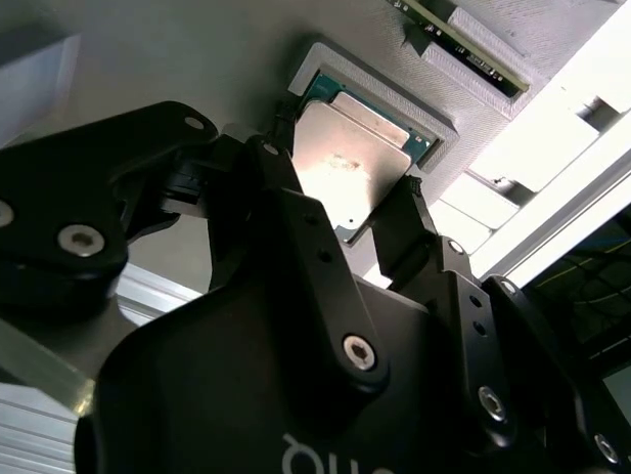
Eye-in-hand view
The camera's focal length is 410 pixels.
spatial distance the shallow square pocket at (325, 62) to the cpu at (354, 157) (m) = 0.032
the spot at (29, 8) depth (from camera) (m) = 0.128
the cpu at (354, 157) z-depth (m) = 0.140
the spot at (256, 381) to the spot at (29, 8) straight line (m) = 0.142
